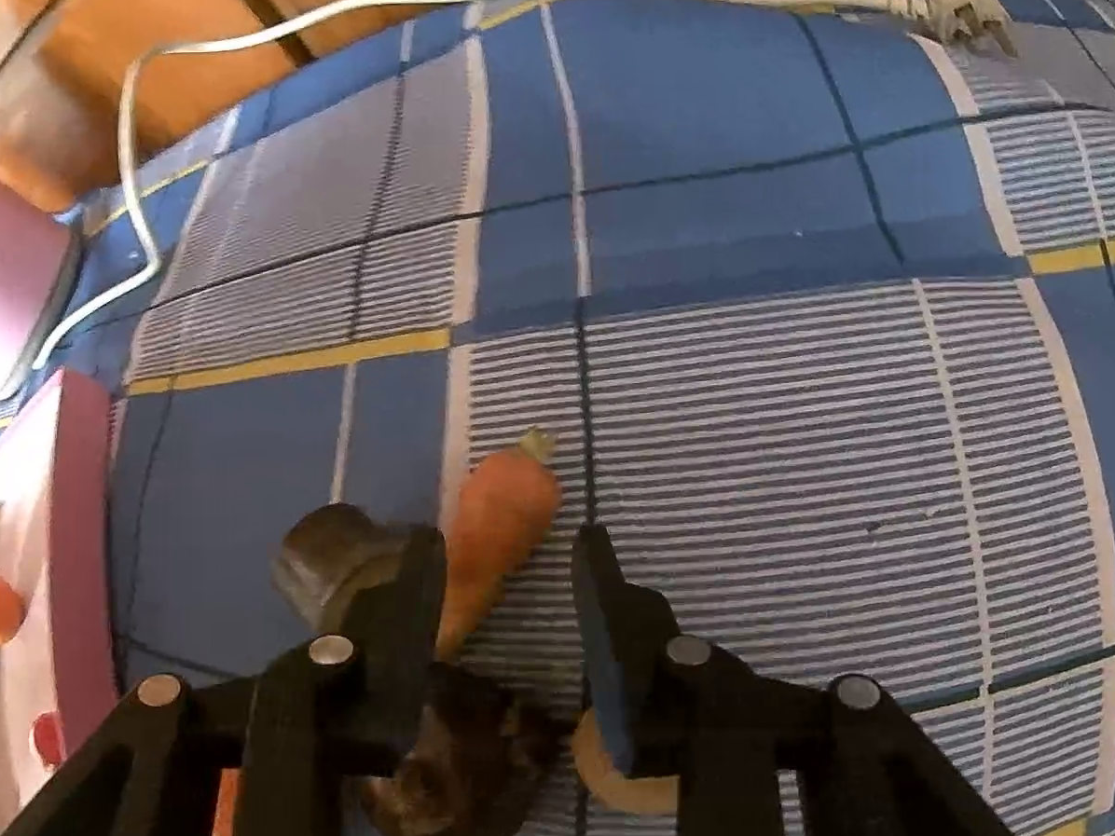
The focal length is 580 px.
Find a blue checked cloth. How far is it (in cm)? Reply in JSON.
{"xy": [885, 336], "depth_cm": 12.0}
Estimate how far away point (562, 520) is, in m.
0.134
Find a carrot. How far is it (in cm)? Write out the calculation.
Position in the image: (507, 496)
Opposite edges: (453, 517), (520, 566)
Size in the image = √((520 - 453)² + (566 - 517)²) = 83 px
Physical size ≈ 1.9 cm
Depth = focal length · physical size / size in the image = 580 · 1.9 / 83 = 13.3 cm
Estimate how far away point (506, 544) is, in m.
0.127
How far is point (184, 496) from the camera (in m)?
0.181
